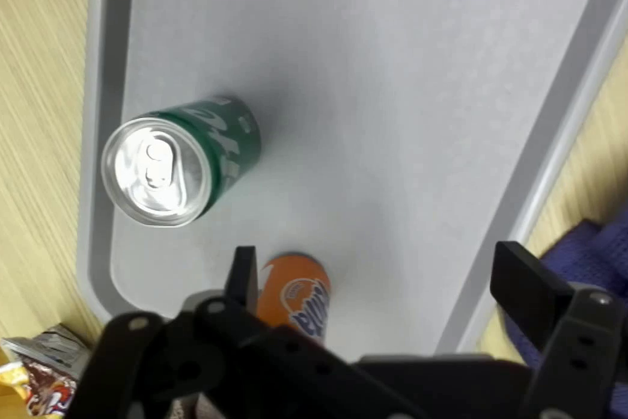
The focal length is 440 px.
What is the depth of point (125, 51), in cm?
29.2
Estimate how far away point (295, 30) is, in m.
0.272
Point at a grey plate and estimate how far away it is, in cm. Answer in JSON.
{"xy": [417, 98], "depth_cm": 27.6}
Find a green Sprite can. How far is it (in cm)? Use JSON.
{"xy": [180, 152], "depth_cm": 20.0}
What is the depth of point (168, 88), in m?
0.297
